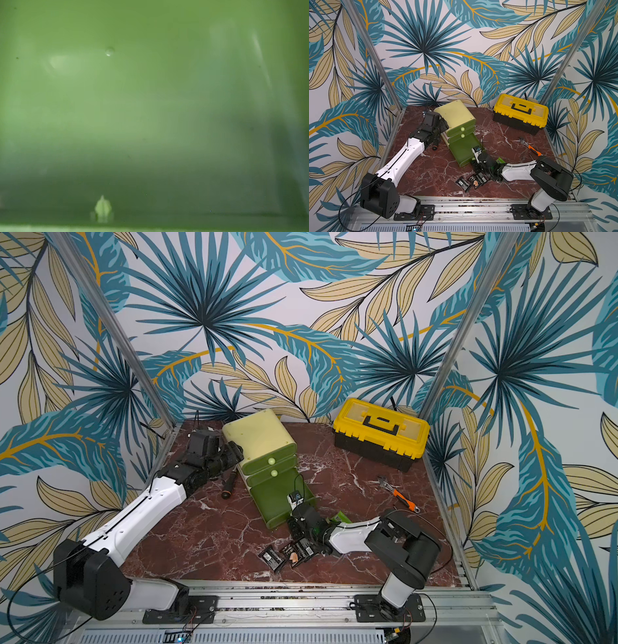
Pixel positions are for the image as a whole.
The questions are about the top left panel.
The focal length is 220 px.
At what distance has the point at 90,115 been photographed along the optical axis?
12.1 cm

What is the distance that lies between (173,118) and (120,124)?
0.03 metres

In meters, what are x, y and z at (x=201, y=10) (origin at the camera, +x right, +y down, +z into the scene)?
(0.028, -0.062, 0.148)

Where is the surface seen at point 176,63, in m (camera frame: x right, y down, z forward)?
(0.012, -0.029, 0.136)

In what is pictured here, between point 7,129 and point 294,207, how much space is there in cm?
14.9

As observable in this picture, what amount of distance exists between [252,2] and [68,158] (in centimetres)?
13.9

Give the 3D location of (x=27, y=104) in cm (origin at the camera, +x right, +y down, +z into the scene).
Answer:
(-7.5, -0.6, 11.8)

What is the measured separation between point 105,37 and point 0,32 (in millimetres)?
74

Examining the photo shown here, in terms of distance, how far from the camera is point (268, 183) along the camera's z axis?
12.3cm

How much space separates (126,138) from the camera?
0.393ft

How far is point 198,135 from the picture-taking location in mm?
126

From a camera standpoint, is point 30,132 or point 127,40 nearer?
point 30,132

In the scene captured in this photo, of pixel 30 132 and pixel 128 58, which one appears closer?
pixel 30 132

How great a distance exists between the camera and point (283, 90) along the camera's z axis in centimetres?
13.4

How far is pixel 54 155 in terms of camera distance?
4.42 inches

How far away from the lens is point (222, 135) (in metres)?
0.13

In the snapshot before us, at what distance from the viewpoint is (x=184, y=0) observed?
150 mm

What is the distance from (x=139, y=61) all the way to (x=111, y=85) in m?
0.02

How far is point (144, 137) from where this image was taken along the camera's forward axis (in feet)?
0.40

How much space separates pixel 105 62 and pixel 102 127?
0.04m

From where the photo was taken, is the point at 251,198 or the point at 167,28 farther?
the point at 167,28
